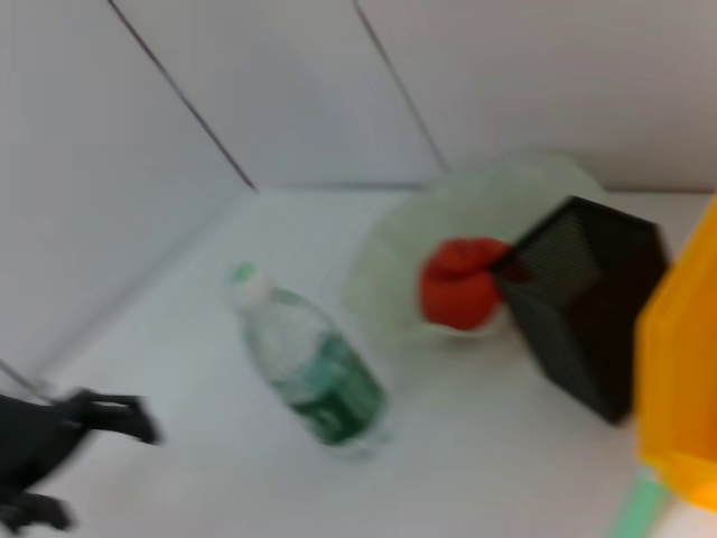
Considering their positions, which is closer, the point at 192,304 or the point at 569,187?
the point at 569,187

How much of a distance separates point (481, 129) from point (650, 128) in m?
0.162

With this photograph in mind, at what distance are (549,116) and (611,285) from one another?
0.247 m

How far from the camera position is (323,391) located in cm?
44.6

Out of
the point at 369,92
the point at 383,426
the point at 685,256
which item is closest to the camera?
the point at 685,256

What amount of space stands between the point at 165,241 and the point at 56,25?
30.9 cm

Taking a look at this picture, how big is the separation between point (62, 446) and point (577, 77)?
0.462 m

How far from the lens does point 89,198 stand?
35.77 inches

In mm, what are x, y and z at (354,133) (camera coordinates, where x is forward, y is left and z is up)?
(774, 13, 156)

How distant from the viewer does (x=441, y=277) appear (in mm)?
528

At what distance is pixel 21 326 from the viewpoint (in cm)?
87.9

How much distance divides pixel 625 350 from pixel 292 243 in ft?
1.745

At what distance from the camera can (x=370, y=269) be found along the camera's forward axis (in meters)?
0.602

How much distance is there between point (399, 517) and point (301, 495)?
0.091m

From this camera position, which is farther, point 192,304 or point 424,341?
point 192,304

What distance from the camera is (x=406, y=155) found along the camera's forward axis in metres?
0.744

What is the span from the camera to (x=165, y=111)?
955 millimetres

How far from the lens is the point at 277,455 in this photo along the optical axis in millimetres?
554

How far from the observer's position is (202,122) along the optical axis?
0.987 m

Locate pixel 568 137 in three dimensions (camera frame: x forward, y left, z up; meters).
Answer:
(0.571, -0.169, 0.112)

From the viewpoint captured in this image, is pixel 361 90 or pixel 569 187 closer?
pixel 569 187

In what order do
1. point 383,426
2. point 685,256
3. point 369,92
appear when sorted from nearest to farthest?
1. point 685,256
2. point 383,426
3. point 369,92

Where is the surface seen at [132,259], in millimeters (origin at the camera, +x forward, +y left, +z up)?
(957, 327, 16)
